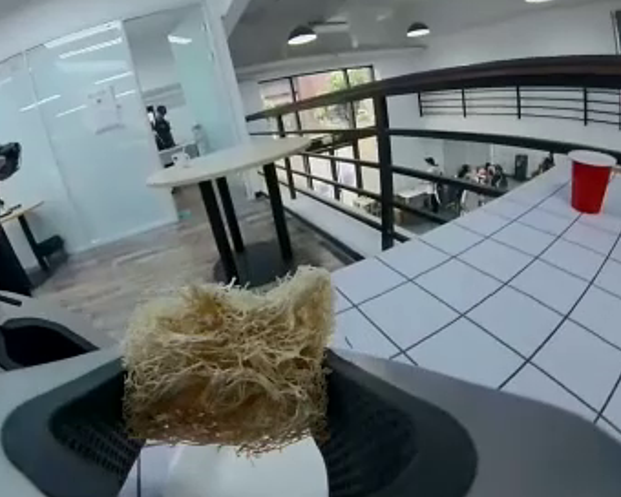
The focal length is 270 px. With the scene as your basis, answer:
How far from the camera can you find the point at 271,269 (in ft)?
5.907

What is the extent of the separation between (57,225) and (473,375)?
3.729m

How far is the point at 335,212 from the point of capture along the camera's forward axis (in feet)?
7.300

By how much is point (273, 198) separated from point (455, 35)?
22.789 feet

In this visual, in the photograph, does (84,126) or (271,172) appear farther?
(84,126)

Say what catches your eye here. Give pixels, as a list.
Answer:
- scrubber (229, 362)

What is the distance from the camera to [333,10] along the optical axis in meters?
4.715

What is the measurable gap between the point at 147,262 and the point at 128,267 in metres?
0.180

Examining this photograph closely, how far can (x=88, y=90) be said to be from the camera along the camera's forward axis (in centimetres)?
203.3

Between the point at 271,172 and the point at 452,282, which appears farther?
the point at 271,172

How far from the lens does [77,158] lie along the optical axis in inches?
88.02

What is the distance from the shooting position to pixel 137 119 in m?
2.426

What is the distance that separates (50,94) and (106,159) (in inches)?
39.78

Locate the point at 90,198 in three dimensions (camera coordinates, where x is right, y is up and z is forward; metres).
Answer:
(-2.471, 0.545, 2.464)

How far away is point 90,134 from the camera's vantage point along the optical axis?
221.9cm

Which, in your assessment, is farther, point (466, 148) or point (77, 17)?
point (466, 148)

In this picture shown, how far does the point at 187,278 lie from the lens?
6.132 feet

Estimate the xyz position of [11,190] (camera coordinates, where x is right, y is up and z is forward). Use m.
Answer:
(-3.326, 0.596, 1.938)
